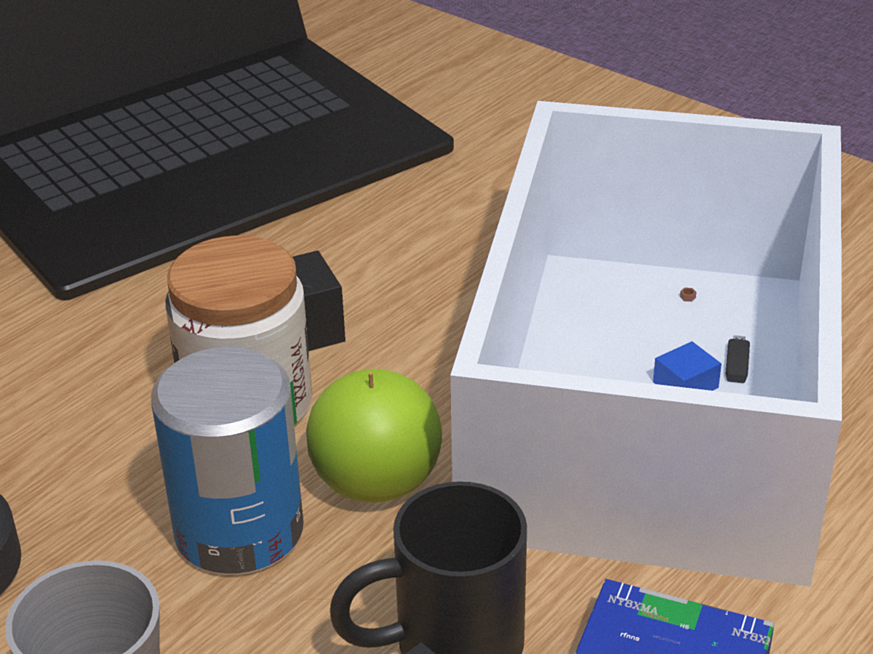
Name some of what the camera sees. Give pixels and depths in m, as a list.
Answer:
- nut (687, 294): 1.045 m
- can (229, 459): 0.798 m

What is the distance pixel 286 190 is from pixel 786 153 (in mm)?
373

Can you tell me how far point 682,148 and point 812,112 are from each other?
2.084m

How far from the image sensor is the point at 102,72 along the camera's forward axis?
1.264 meters

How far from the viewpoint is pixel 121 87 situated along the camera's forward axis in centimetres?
127.5

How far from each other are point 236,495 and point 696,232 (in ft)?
1.334

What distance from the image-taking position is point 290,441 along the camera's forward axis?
827 mm

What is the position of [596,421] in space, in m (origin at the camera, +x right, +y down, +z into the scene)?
(0.083, 0.050, 0.801)

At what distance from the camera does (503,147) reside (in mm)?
1221

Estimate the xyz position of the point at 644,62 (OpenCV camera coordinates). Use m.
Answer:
(0.433, -0.549, 3.181)

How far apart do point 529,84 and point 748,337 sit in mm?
383

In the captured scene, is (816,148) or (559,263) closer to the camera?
(816,148)

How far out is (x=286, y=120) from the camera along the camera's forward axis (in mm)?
1237

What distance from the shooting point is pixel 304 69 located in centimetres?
130.8

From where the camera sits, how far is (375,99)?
1.264 meters

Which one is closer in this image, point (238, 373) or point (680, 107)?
point (238, 373)

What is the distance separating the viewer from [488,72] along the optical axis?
1.324 m
